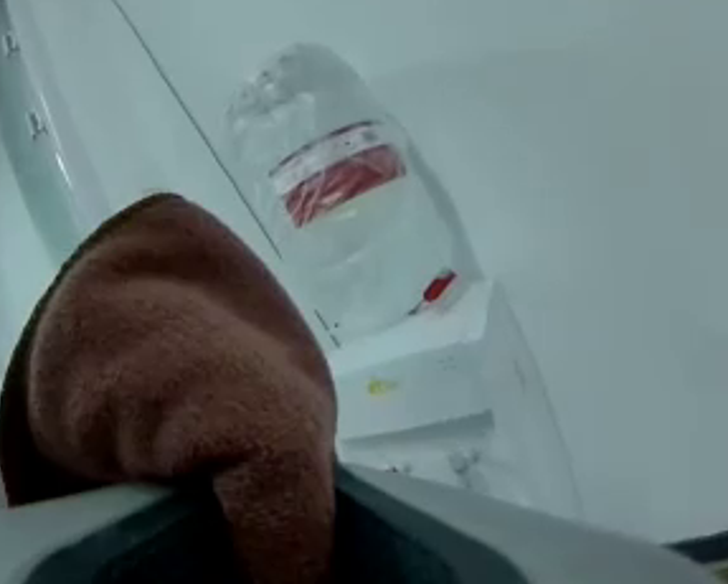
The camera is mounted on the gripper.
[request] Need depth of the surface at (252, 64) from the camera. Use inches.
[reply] I'd say 29.6 in.
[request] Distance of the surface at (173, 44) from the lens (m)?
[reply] 0.811 m, roughly.
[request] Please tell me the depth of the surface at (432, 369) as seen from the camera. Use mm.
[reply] The depth is 489 mm.
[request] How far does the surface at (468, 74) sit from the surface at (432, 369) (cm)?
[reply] Close to 48.6 cm.
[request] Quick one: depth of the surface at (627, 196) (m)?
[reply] The depth is 0.569 m.
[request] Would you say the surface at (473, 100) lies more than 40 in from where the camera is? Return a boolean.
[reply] false
